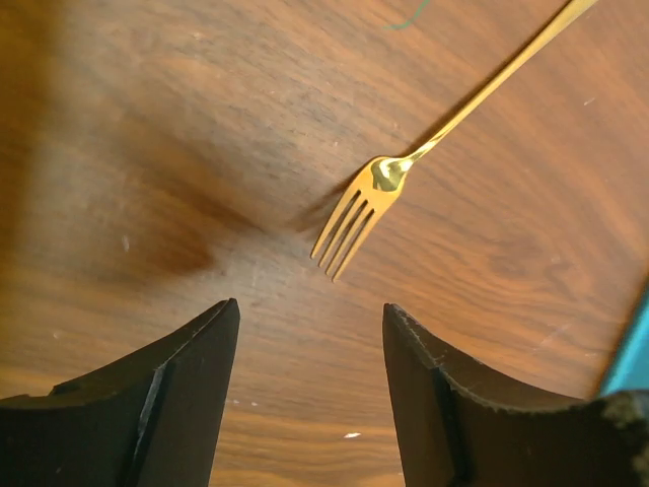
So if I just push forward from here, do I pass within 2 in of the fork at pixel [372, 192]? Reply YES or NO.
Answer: YES
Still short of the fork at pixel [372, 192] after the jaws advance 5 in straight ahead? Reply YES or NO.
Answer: NO
